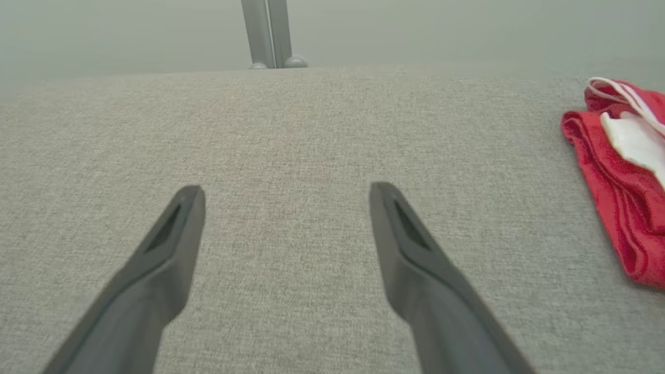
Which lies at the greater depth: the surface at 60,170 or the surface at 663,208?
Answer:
surface at 60,170
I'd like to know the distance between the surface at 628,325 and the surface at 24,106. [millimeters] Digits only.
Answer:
458
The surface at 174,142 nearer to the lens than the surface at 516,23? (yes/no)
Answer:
yes
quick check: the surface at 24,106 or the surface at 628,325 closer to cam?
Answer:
surface at 628,325
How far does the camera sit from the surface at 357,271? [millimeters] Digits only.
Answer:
195
